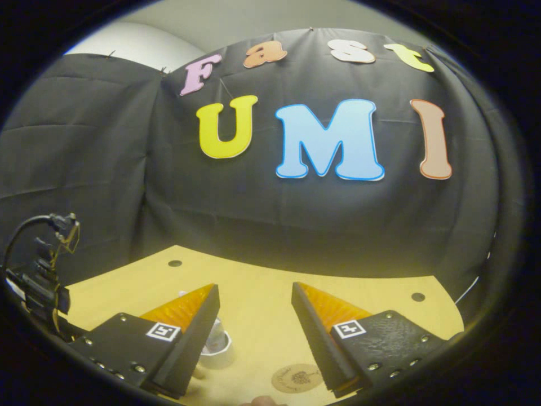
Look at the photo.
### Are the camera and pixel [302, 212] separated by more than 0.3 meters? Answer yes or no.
Yes.

